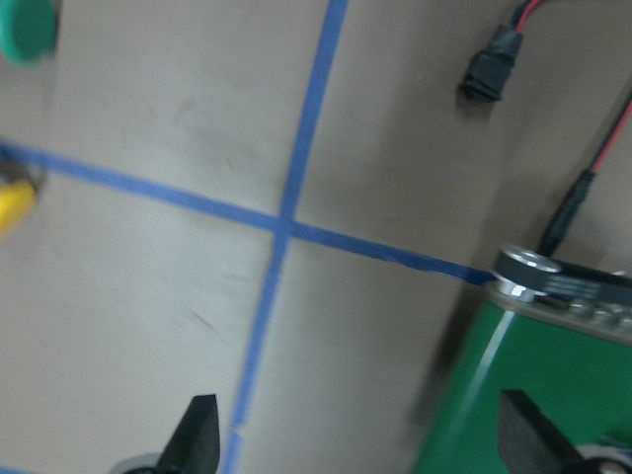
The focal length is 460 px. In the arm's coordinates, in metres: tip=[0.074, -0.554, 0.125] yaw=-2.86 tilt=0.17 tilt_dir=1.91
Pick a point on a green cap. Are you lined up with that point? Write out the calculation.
Green cap: pixel (27, 20)
Going straight down, the gripper lands at: (337, 269)
Offset right in the image ≈ -0.151 m
Offset up in the image ≈ 0.144 m
Image right, in the arm's axes = (cos(yaw), sin(yaw)) = (cos(-2.86), sin(-2.86)) = (-0.961, -0.278)
Image up, in the arm's axes = (-sin(yaw), cos(yaw)) = (0.278, -0.961)
Move = offset right * image right + offset up * image up = -0.151 * (-0.961, -0.278) + 0.144 * (0.278, -0.961) = (0.185, -0.096) m
New position = tip + move = (0.074, -0.554) + (0.185, -0.096) = (0.259, -0.650) m
Length of the move = sqrt(0.185^2 + (-0.096)^2) = 0.208 m
Lined up (within 0.02 m)? 0.208 >= 0.02, so no
